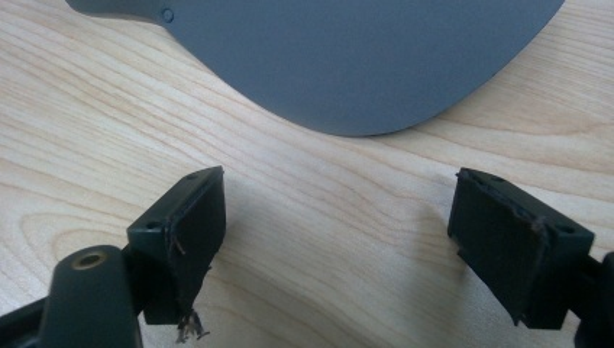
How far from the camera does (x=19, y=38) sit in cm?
15.1

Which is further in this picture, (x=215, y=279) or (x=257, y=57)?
(x=257, y=57)

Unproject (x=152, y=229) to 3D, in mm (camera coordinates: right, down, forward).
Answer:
(-30, 11, 61)

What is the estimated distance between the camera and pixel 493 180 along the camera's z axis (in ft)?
0.265

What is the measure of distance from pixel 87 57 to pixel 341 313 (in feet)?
0.511

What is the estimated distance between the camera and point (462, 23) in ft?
0.359

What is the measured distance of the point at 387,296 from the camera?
95 millimetres

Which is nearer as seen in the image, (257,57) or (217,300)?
(217,300)

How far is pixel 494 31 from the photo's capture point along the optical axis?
10.7 cm

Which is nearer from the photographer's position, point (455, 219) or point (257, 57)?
point (455, 219)

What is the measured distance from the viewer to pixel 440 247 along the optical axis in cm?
10.2

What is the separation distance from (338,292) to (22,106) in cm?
14.8

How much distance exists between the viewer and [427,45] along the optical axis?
112 mm

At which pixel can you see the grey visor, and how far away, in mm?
[341, 60], 120 mm

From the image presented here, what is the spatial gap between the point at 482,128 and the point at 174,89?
128 mm

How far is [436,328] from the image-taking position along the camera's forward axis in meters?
0.091

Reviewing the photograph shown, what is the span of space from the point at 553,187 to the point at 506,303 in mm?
66

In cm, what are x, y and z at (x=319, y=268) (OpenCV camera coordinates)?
(0.4, 3.0, 9.9)
